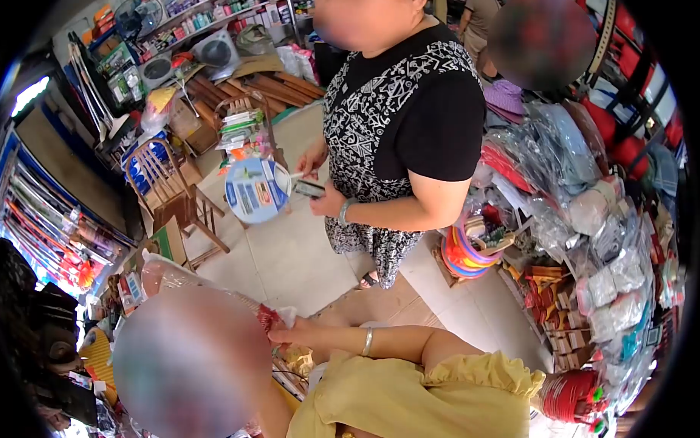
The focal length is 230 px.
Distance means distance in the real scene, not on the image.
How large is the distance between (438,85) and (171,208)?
5.467 ft

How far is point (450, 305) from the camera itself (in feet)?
4.313

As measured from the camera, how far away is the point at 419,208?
0.451 metres

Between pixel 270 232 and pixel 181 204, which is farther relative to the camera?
pixel 270 232

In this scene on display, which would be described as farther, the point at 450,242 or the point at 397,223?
the point at 450,242

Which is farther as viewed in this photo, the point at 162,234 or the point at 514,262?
the point at 514,262

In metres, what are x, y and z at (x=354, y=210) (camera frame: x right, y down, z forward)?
(0.011, -0.019, 0.539)

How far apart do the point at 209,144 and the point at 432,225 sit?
7.851 feet

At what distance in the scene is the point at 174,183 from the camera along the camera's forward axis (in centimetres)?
132.8

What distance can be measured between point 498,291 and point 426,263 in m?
0.595

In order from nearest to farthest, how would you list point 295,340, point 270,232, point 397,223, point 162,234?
1. point 295,340
2. point 397,223
3. point 162,234
4. point 270,232

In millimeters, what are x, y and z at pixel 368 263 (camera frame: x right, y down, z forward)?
(115, 278, 1428)

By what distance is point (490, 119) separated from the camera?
0.938 m

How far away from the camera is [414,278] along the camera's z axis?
1.375 m

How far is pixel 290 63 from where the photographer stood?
2.093m

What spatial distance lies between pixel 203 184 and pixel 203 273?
0.877 metres

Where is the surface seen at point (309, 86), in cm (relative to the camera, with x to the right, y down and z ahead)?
(-42.5, -144.8, 222.3)

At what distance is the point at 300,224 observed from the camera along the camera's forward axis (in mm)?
1592

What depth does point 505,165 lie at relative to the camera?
84.6 cm

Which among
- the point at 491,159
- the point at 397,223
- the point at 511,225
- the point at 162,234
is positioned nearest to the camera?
the point at 397,223

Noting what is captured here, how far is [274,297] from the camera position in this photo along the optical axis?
140.2 centimetres

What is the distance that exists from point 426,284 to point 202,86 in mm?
2287

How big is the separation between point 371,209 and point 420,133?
0.223m
